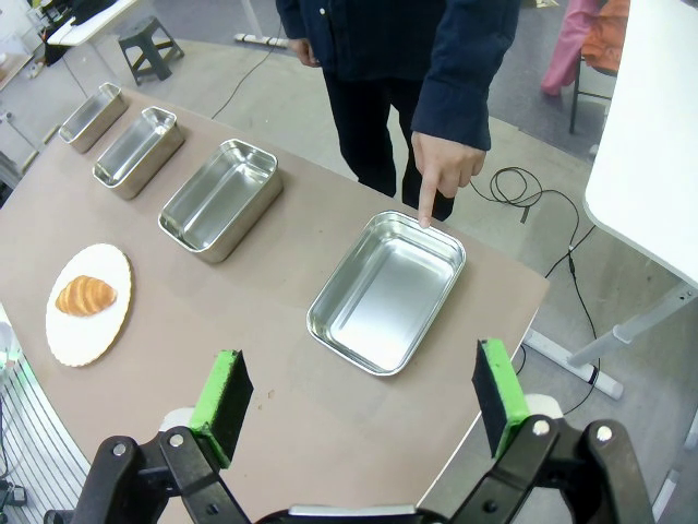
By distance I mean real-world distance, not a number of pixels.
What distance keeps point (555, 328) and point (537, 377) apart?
0.643 feet

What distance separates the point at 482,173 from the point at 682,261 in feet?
4.124

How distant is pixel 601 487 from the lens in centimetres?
6.6

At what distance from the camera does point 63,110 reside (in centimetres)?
265.3

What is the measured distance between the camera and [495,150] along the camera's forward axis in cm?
166.5

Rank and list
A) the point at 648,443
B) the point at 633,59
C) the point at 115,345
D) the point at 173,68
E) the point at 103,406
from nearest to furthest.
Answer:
the point at 103,406
the point at 115,345
the point at 633,59
the point at 648,443
the point at 173,68

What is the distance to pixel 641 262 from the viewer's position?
4.272 feet

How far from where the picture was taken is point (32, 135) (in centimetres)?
262.3

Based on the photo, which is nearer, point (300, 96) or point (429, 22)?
point (429, 22)

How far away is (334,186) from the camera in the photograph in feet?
1.901

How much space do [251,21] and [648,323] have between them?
9.554 feet

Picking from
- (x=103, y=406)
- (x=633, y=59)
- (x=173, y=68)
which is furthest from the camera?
(x=173, y=68)

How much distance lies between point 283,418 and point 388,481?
0.147 m

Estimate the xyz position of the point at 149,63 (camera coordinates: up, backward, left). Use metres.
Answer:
(1.463, -2.288, 1.421)

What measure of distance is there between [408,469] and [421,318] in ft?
0.601

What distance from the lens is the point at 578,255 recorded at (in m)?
1.373

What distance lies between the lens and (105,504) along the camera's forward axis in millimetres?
63

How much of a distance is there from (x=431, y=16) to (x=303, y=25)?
0.247 m

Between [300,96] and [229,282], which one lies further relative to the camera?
[300,96]

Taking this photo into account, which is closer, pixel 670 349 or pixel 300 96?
pixel 670 349

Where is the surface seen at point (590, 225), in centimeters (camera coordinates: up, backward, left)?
(18.3, -141.8, -99.8)

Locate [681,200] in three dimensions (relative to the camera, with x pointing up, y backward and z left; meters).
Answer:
(0.114, -0.476, -0.545)

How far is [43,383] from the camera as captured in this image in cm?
53.1
